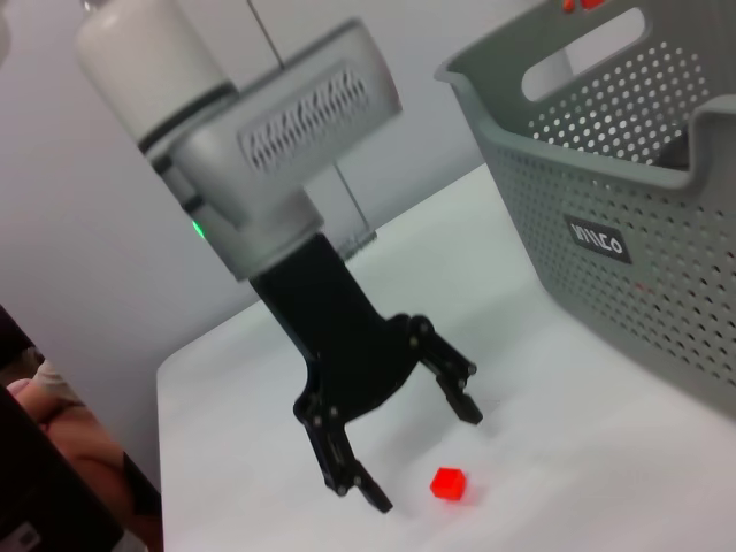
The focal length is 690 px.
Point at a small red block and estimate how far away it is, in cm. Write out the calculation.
Pixel: (449, 485)
Edges: (434, 480), (465, 488)
Span in the image = √((465 − 434)² + (488 − 480)²) = 32 px
Real span ≈ 1.9 cm
Distance = focal length × real span / span in the image = 690 × 1.9 / 32 = 41.0 cm
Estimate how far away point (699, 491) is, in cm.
34.7
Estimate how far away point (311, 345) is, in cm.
37.5
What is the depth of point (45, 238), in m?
0.743
